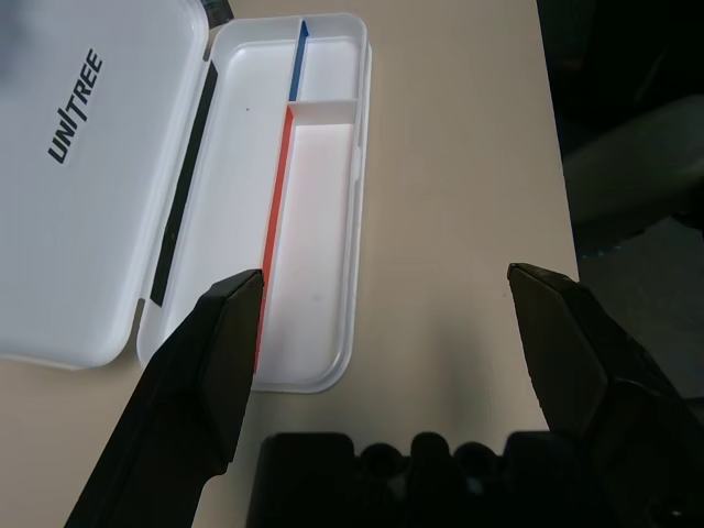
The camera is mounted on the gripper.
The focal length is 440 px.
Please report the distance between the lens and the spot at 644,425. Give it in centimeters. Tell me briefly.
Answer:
From the lens, the spot at 644,425 is about 7.2cm away.
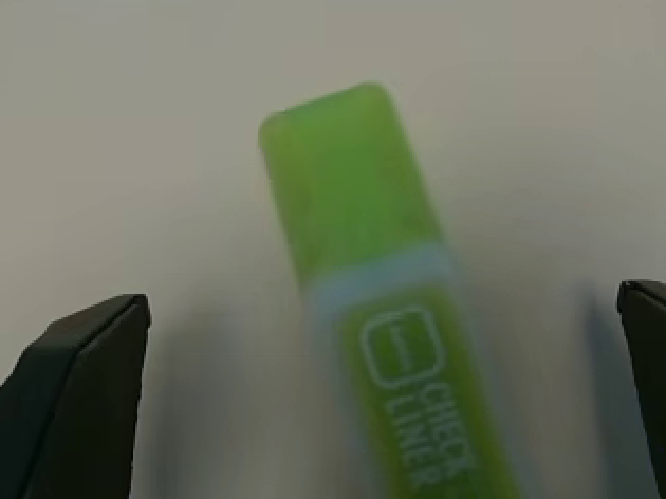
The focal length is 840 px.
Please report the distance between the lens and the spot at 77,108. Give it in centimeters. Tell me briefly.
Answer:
From the lens, the spot at 77,108 is about 18.7cm away.
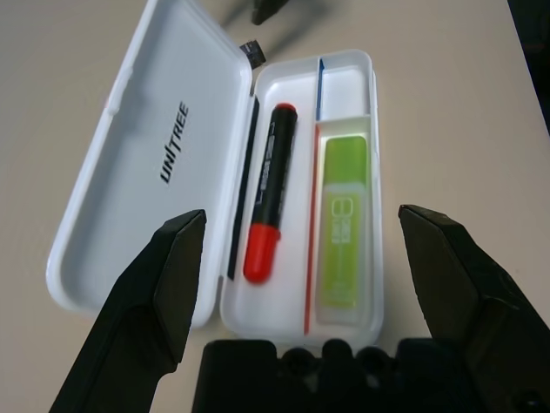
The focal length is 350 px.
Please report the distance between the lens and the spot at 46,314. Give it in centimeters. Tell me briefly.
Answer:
From the lens, the spot at 46,314 is about 24.4cm away.
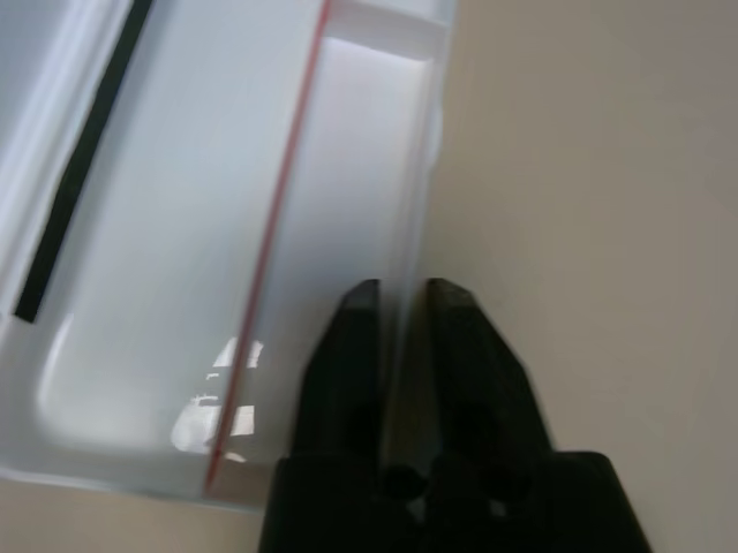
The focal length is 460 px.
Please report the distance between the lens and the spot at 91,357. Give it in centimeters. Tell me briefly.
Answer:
From the lens, the spot at 91,357 is about 11.7cm away.
